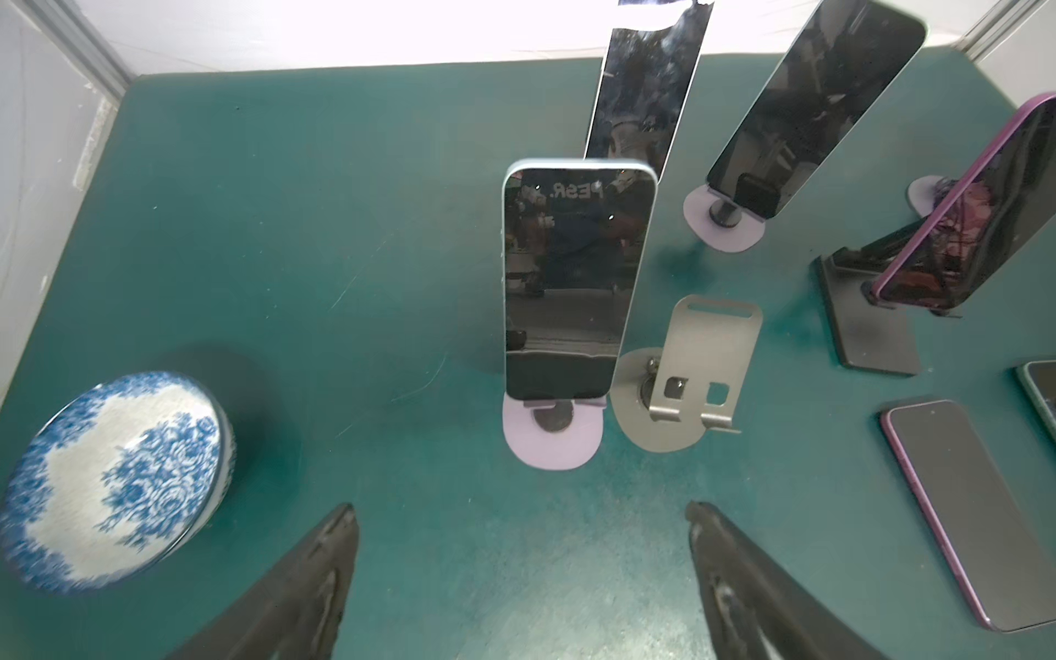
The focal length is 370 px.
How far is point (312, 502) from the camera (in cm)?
27.4
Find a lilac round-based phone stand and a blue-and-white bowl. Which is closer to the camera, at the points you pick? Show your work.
Lilac round-based phone stand: pixel (551, 446), depth ≈ 29.6 cm
Blue-and-white bowl: pixel (114, 480), depth ≈ 25.7 cm
Depths: 25.7 < 29.6
Closer to the camera: blue-and-white bowl
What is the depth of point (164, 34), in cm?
42.7
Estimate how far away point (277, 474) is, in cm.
28.0
